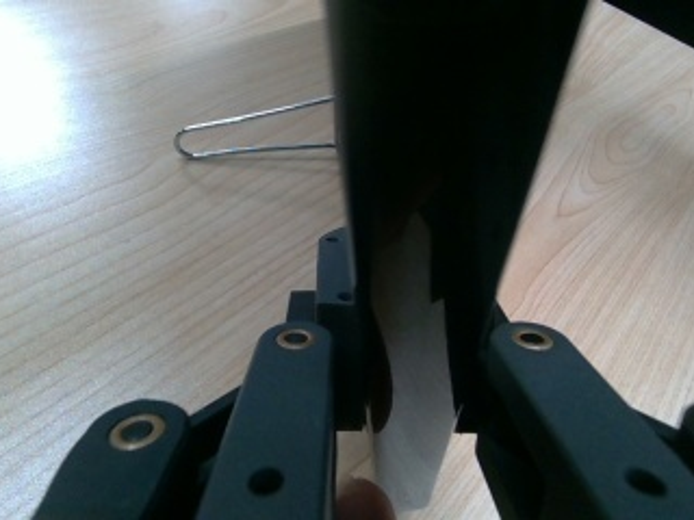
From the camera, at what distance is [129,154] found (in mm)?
189

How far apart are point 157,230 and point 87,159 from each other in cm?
4.6

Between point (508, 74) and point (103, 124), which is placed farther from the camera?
point (103, 124)

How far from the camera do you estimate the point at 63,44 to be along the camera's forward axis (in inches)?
8.84

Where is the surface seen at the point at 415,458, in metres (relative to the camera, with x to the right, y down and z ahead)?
(0.014, 0.040, 0.094)

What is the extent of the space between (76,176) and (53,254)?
3.8cm

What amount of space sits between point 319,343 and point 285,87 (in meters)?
0.20

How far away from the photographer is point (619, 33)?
0.42 metres

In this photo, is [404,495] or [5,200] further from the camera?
[5,200]

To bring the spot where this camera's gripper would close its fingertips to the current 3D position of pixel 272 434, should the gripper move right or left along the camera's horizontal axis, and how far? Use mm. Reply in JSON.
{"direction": "left", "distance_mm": 17}

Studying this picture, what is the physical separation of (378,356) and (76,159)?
6.47 inches

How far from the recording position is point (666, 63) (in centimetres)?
40.0

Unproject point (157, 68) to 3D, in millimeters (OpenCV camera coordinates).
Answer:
(-94, -95, 230)

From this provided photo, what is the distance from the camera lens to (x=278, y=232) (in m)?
0.18

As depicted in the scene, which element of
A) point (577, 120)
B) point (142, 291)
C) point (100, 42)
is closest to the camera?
point (142, 291)

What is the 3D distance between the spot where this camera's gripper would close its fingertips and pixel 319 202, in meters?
0.09

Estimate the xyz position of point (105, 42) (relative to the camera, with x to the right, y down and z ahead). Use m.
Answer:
(-0.122, -0.110, 0.233)

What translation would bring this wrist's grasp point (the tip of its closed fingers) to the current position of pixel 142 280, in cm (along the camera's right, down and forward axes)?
(-7.6, 0.5, 4.4)

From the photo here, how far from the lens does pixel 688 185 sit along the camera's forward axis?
0.923 feet

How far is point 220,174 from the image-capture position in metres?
0.20

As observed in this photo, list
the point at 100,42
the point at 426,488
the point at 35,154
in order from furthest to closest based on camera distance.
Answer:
the point at 100,42 > the point at 35,154 > the point at 426,488

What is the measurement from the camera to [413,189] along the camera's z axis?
0.05 m

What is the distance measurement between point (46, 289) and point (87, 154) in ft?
0.21

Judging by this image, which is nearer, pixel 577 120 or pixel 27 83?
pixel 27 83

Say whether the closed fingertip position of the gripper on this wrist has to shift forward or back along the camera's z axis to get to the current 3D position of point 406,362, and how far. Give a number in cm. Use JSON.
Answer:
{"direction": "back", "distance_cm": 4.0}

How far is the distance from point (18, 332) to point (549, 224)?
0.714ft

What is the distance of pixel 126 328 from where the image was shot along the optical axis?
14.4cm
